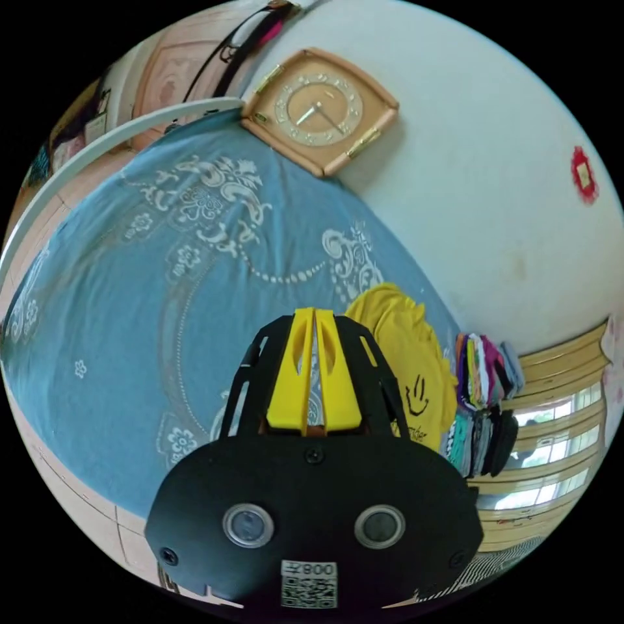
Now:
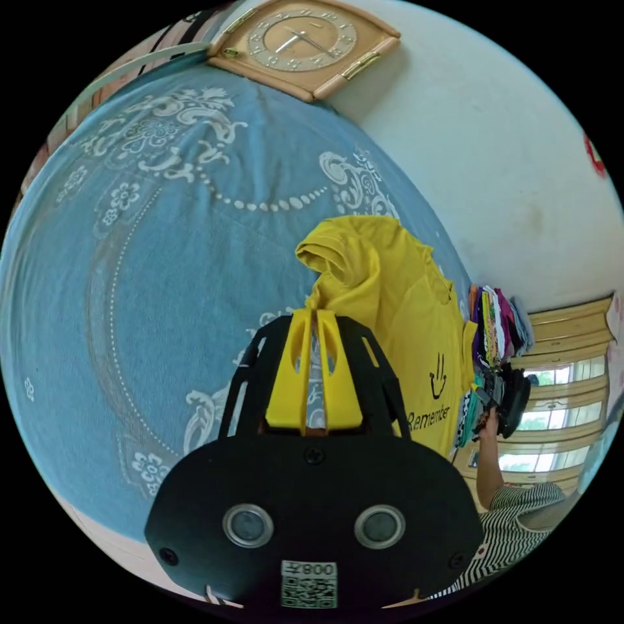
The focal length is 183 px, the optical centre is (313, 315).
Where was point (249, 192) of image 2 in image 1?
[272, 267]
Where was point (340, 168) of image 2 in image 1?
[337, 244]
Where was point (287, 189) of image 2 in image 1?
[297, 265]
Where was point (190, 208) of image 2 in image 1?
[234, 277]
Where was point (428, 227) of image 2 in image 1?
[413, 285]
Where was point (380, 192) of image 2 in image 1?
[369, 261]
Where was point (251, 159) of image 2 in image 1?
[274, 241]
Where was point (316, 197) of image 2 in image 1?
[316, 271]
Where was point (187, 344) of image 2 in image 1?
[227, 362]
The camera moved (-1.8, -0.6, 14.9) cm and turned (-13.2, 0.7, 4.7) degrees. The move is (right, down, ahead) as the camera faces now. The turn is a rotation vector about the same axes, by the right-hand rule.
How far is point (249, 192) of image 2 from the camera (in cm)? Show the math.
Same point in image 1: (272, 267)
Lens distortion: too large to triangulate
Depth ~ 23.4 cm
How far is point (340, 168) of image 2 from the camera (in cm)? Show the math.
Same point in image 1: (337, 244)
Lens distortion: too large to triangulate
Depth ~ 36.3 cm
